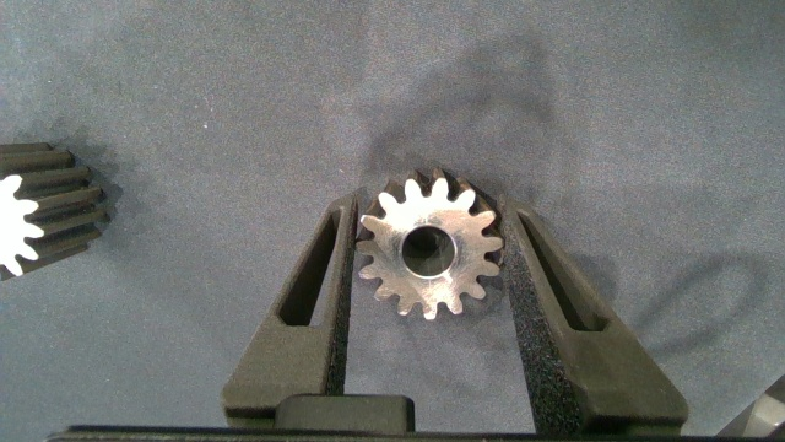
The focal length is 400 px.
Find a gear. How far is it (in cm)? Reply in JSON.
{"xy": [429, 244], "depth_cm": 13.0}
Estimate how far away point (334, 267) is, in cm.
9.3
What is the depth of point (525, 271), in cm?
9.7
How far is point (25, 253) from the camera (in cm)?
12.0
